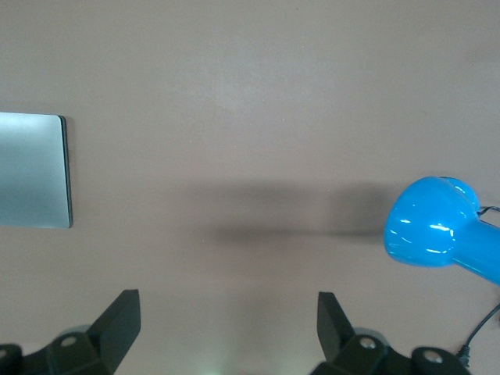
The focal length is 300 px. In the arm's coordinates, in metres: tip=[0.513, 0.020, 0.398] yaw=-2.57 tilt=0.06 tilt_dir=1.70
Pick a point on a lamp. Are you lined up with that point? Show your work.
Lamp: pixel (437, 222)
Going straight down, the gripper lands at: (249, 183)
Error right in the image ≈ 0.211 m
Error up in the image ≈ -0.008 m
Image right, in the arm's axes = (cos(yaw), sin(yaw)) = (cos(-2.57), sin(-2.57)) = (-0.841, -0.541)
Image up, in the arm's axes = (-sin(yaw), cos(yaw)) = (0.541, -0.841)
Move = error right × image right + error up × image up = 0.211 × (-0.841, -0.541) + (-0.008) × (0.541, -0.841) = (-0.182, -0.107) m
New position = tip + move = (0.513, 0.020) + (-0.182, -0.107) = (0.331, -0.087) m
Length of the move = √((-0.182)² + (-0.107)²) = 0.211 m
Lined up (within 0.02 m)? 0.211 ≥ 0.02, so no
